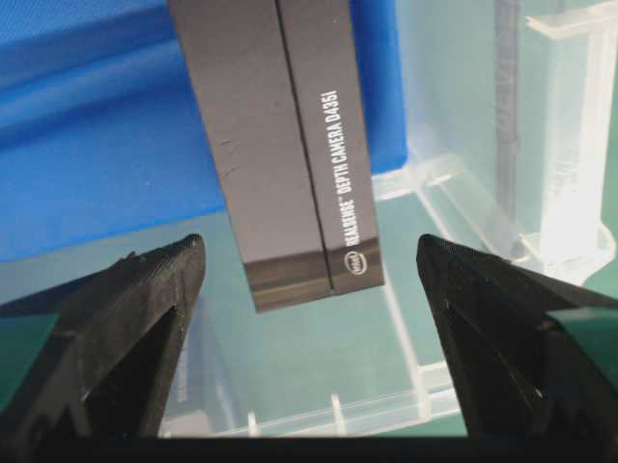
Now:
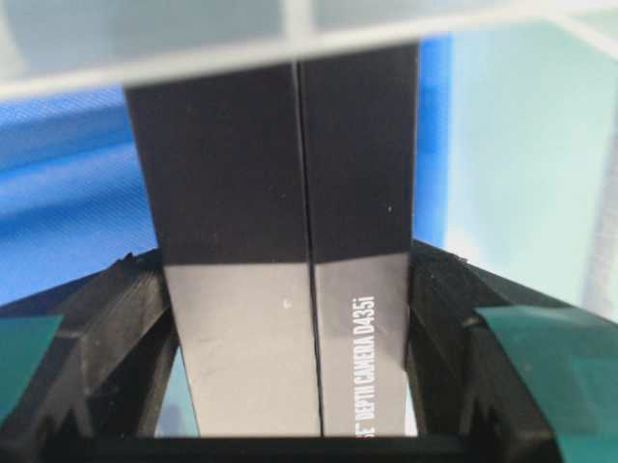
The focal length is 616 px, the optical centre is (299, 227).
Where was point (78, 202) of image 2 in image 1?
[111, 98]
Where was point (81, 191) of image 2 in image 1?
[113, 89]
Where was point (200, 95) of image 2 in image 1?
out of view
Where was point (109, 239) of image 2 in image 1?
[136, 129]
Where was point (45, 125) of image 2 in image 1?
[83, 34]
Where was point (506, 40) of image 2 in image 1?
out of view
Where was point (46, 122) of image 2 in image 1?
[84, 31]
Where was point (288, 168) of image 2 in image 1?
out of view
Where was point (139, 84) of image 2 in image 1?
out of view
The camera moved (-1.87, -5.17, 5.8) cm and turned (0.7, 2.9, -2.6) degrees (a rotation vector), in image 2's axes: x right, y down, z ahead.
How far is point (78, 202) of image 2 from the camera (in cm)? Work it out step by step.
Same point in image 1: (111, 98)
Lens distortion: small
Corrected for the turn = (111, 98) rotated by (-0.7, -2.9, 2.6) degrees = (83, 95)
Parallax in y = 95 − 202 = -107 px
Pixels from centre = 95 − 227 = -132 px
Depth = (focal length × move down − pixels from centre × move ahead) ÷ parallax = (616 × (-5.17) − (-132) × 5.8) ÷ (-107) = (-3184.72 − (-765.6)) ÷ (-107) = -2419.12 ÷ (-107) = 22.6 cm
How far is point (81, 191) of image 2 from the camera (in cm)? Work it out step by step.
Same point in image 1: (113, 89)
Lens distortion: small
Corrected for the turn = (113, 89) rotated by (-0.7, -2.9, 2.6) degrees = (85, 86)
Parallax in y = 86 − 191 = -105 px
Pixels from centre = 86 − 227 = -141 px
Depth = (focal length × move down − pixels from centre × move ahead) ÷ parallax = (616 × (-5.17) − (-141) × 5.8) ÷ (-105) = (-3184.72 − (-817.8)) ÷ (-105) = -2366.92 ÷ (-105) = 22.5 cm
